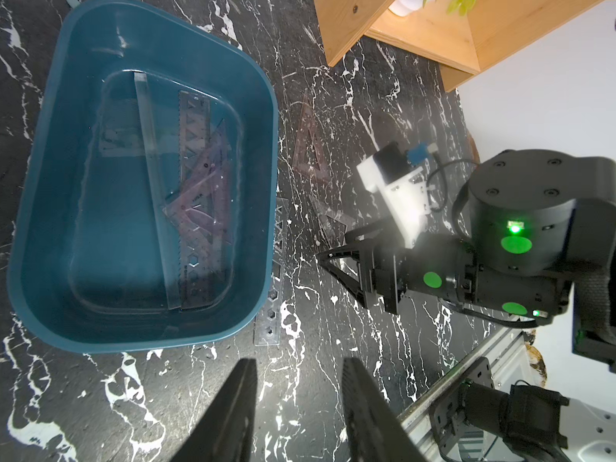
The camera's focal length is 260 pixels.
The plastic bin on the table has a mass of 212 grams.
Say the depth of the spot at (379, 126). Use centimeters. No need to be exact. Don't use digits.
forty-five centimetres
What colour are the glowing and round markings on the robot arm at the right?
Bright green
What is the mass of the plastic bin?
The plastic bin has a mass of 212 grams.
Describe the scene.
A black robot arm with a gripper reaches in from the right over a dark, marble-patterned surface. Several transparent drawing tools lie in and around an open container on the left. Part of a wooden shelf or box is visible at the top, and dark gripper fingers show at the bottom edge.
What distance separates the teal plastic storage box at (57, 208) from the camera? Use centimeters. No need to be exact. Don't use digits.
eighteen centimetres
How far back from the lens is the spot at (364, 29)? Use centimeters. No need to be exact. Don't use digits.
thirty-four centimetres
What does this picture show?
It shows a robot workspace where a mechanical arm is positioned near clear rulers and set squares on a marbled tabletop.
